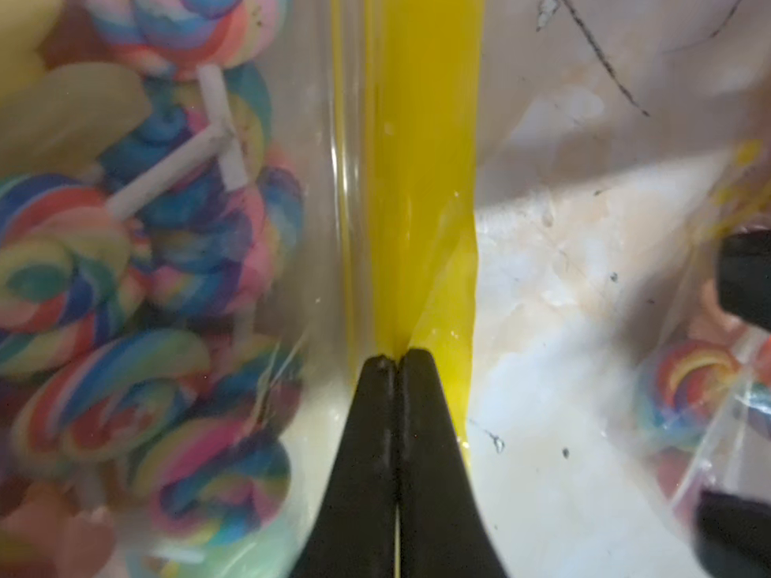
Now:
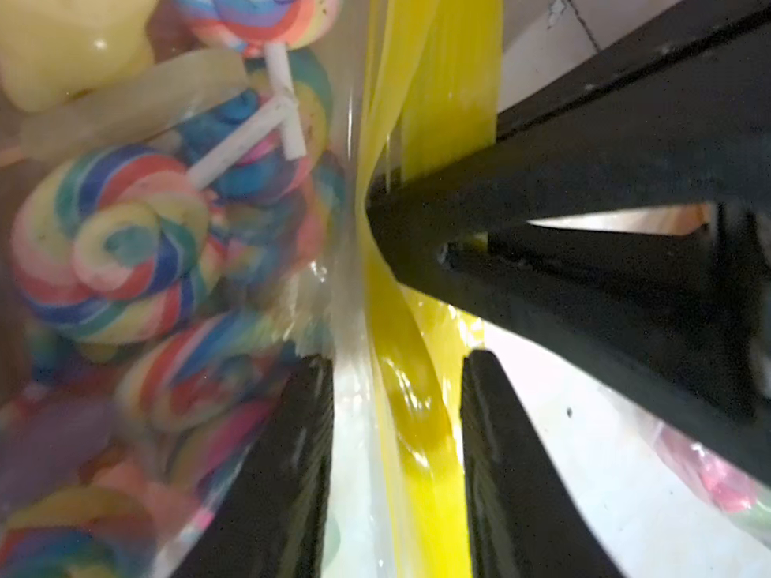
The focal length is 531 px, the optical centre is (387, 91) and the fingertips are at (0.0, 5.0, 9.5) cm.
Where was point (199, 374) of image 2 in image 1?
[101, 404]
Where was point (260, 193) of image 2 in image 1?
[193, 219]
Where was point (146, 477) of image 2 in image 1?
[75, 508]
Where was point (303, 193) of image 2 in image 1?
[247, 213]
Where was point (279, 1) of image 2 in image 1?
[209, 17]
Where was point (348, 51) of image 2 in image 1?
[295, 60]
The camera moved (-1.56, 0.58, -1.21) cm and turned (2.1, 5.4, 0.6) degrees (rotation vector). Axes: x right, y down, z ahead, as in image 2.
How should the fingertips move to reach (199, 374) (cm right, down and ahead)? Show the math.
Same point in image 1: (101, 404)
Lens distortion: small
Without the rotation = (101, 404) rotated by (-2.1, -5.4, -0.6) degrees = (29, 454)
Parallax in x = 29 − 199 = -170 px
Pixels from centre = 29 − 387 = -358 px
Depth = (focal length × move right − pixels from centre × move ahead) / parallax = (531 × (-1.56) − (-358) × (-1.21)) / (-170) = (-828.36 − 433.18) / (-170) = -1261.54 / (-170) = 7.4 cm
Right of the camera ≈ -2.6 cm
Down from the camera ≈ 3.7 cm
From the fingertips = (right, down, depth) − fingertips = (-2.6, 3.7, 7.4) − (0.0, 5.0, 9.5) = (-2.6, -1.3, -2.1) cm
Would closing now pinch that exact spot? no
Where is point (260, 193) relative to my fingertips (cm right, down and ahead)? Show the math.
Same point in image 1: (193, 219)
Lens distortion: small
Without the rotation = (193, 219) rotated by (-2.1, -5.4, -0.6) degrees = (133, 248)
Parallax in x = 133 − 260 = -127 px
Pixels from centre = 133 − 387 = -254 px
Depth = (focal length × move right − pixels from centre × move ahead) / parallax = (531 × (-1.56) − (-254) × (-1.21)) / (-127) = (-828.36 − 307.34) / (-127) = -1135.7 / (-127) = 8.9 cm
Right of the camera = (x − centre x) × depth / focal length = (260 − 387) × 8.9 / 531 = -2.1 cm
Down from the camera = (y − centre y) × depth / focal length = (193 − 91) × 8.9 / 531 = 1.7 cm
From the fingertips = (right, down, depth) − fingertips = (-2.1, 1.7, 8.9) − (0.0, 5.0, 9.5) = (-2.1, -3.3, -0.6) cm
Would closing now pinch that exact spot? no
